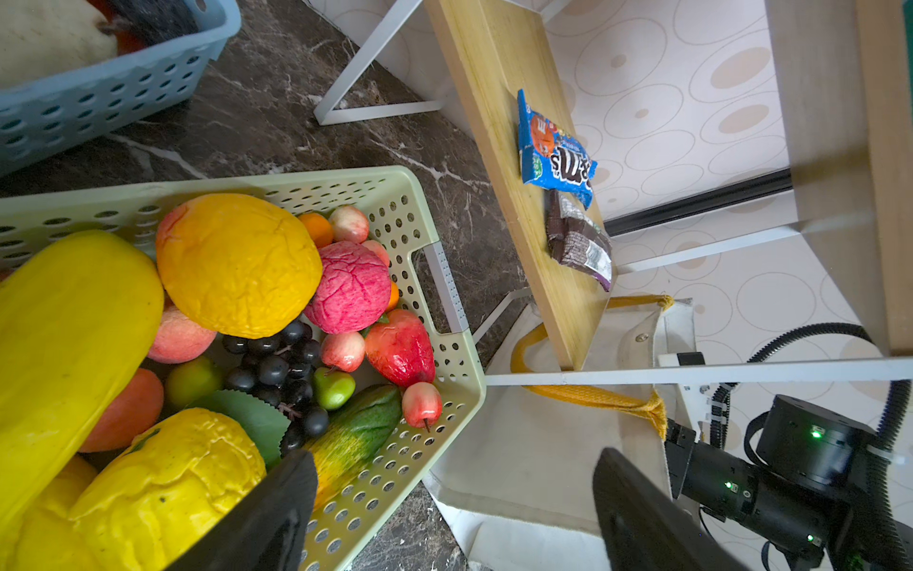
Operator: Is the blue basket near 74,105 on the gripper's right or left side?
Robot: left
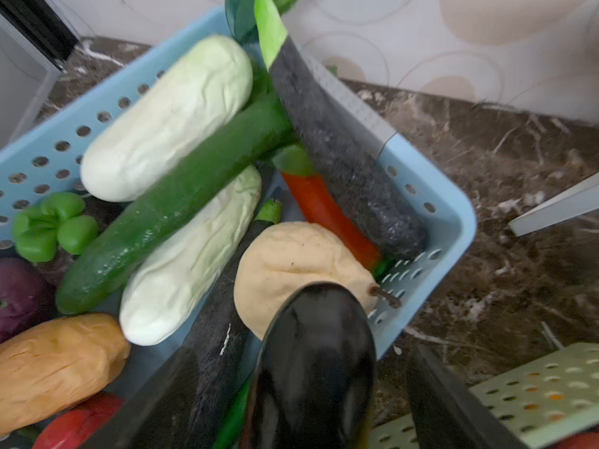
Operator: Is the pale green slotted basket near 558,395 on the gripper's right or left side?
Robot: right
